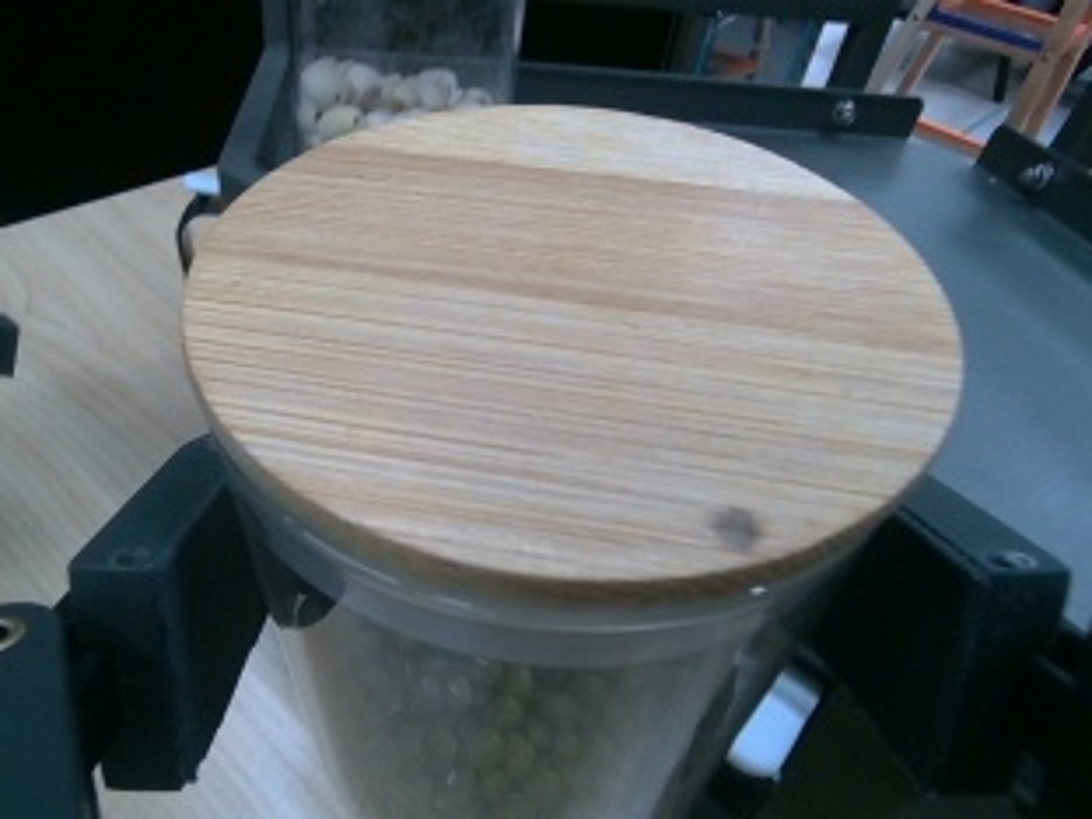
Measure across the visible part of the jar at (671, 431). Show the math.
True span ≈ 6.5 cm
Opposite edges: (260, 567), (955, 338)
Span in the image = √((955 - 260)² + (567 - 338)²) = 732 px
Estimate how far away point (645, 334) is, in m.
0.07
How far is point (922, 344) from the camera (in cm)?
6.7
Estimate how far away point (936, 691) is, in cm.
7.1
